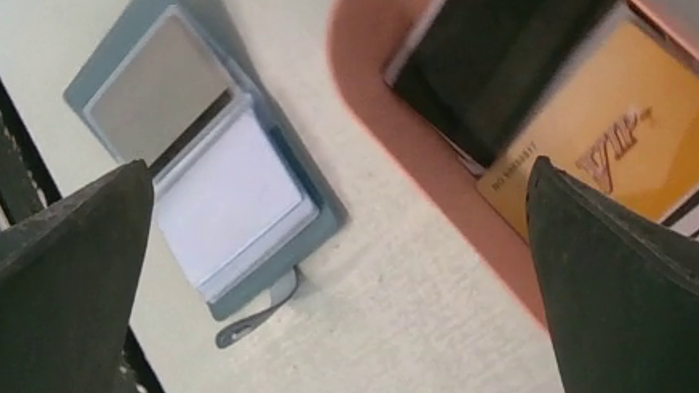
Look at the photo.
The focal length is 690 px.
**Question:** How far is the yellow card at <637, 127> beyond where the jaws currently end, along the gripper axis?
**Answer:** 6.1 cm

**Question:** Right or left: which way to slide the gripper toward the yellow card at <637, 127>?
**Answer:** right

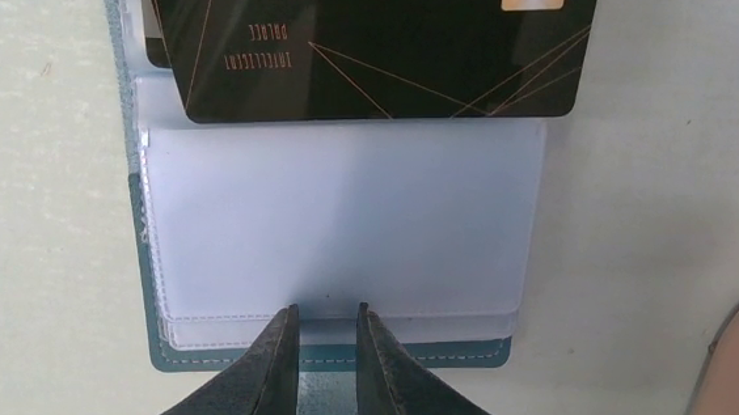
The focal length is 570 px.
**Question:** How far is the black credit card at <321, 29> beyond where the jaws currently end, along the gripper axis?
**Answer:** 2.8 cm

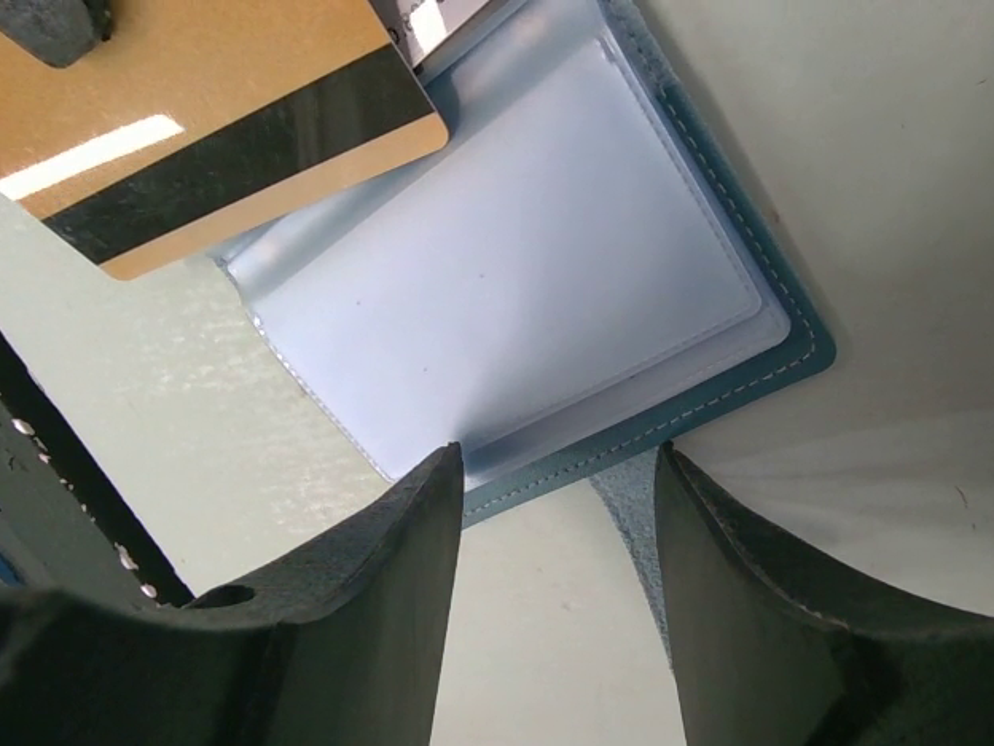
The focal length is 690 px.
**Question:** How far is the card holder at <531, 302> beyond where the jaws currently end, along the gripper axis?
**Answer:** 1.3 cm

